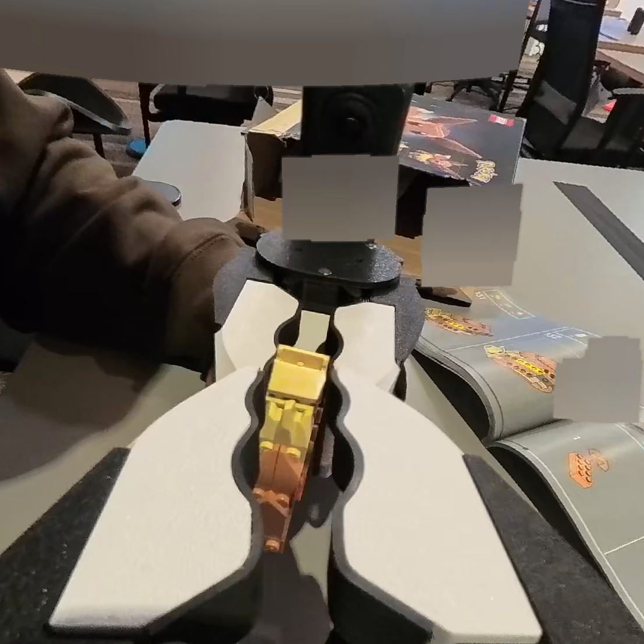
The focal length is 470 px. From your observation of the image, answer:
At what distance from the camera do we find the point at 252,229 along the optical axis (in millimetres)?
456

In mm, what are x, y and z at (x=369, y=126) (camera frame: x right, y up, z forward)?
(19, 79, 218)

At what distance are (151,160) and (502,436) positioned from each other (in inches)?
20.81

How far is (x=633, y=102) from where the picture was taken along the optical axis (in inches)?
83.15

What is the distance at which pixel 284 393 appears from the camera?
0.441 ft

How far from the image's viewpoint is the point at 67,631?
5.5cm

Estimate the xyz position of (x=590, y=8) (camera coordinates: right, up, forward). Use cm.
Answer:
(97.3, 110.9, 200.8)

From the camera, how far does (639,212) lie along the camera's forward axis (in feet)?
2.246

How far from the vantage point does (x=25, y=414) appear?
0.281m

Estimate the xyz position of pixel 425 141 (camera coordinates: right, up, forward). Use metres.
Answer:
(0.109, 0.185, 0.551)

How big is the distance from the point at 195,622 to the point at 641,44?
3693 millimetres

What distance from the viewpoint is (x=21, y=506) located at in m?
0.232

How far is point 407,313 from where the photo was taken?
215 millimetres

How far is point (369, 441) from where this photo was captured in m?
0.096
